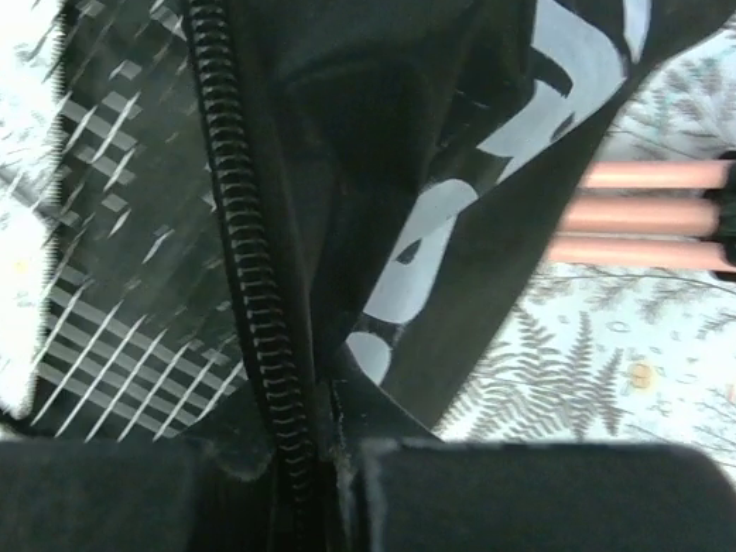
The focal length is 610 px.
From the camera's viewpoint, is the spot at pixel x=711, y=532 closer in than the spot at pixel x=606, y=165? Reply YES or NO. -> YES
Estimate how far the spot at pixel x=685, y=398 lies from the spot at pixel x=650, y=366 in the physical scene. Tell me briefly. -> About 2.5 cm.
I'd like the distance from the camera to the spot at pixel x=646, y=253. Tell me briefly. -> The spot at pixel x=646, y=253 sits about 30.4 cm away.
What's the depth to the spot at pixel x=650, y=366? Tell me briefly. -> Close to 35.5 cm.
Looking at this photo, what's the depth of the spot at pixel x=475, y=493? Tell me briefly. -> It's about 3.3 cm away.
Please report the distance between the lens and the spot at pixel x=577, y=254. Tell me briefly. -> I'd say 31.6 cm.
